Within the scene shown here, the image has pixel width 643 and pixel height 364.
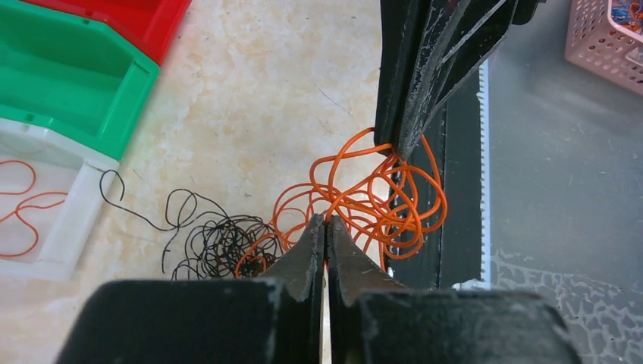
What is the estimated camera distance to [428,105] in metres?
0.133

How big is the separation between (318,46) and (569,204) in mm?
410

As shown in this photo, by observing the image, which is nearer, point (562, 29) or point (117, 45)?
point (117, 45)

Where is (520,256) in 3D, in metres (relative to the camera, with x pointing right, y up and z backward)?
(0.242, -0.093, -0.407)

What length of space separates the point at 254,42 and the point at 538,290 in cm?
48.2

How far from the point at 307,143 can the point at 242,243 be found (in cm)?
14.4

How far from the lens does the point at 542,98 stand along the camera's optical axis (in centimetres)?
50.4

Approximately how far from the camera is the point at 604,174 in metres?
0.476

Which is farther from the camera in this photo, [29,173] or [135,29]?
[135,29]

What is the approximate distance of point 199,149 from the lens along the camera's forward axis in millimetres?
380

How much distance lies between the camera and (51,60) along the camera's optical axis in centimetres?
37.2

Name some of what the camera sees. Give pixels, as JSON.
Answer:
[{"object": "black cables", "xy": [221, 243]}]

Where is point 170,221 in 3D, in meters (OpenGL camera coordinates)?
(-0.167, -0.042, -0.348)

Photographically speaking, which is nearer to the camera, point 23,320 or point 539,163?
point 23,320

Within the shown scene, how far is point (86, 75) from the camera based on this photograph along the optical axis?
1.241 ft

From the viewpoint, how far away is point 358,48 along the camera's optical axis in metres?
0.473

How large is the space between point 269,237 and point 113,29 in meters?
0.265

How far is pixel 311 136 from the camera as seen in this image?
413mm
